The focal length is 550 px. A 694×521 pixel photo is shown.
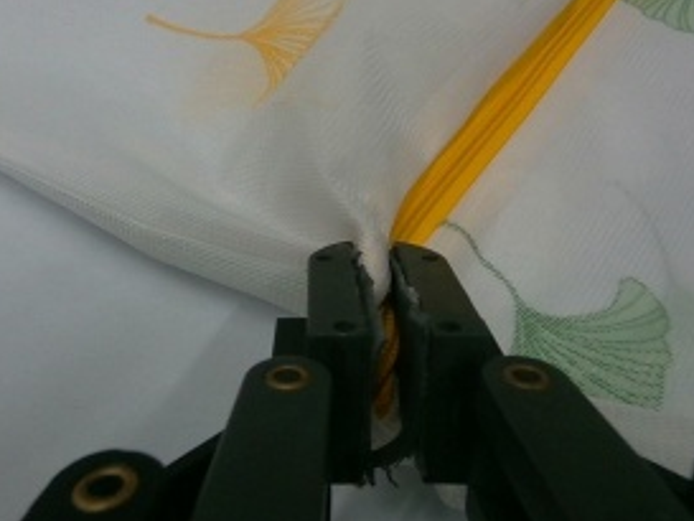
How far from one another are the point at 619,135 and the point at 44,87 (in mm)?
158

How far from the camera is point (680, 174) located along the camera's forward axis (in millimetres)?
132

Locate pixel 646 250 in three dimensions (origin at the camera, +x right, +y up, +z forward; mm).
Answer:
(61, 2, 114)

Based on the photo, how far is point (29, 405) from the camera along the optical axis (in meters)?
0.110

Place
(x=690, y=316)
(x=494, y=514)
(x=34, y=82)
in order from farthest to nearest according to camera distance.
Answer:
(x=34, y=82) > (x=690, y=316) > (x=494, y=514)

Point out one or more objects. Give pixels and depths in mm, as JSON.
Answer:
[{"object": "zipper", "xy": [514, 87], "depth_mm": 156}]

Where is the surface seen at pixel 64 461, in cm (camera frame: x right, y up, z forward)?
(-5.5, -3.9, 10.5)

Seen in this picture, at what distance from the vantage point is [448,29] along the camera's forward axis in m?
0.161

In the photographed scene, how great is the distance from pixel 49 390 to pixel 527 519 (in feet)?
0.312

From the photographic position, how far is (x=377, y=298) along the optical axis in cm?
9.5

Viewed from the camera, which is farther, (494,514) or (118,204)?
(118,204)

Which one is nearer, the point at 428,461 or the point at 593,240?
the point at 428,461

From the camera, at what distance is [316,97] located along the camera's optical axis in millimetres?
138

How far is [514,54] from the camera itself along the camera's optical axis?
163 mm

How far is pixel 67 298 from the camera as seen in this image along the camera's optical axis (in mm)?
122

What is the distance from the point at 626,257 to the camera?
0.112m

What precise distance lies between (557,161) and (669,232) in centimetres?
3.1

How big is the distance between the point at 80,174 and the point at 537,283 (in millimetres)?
101
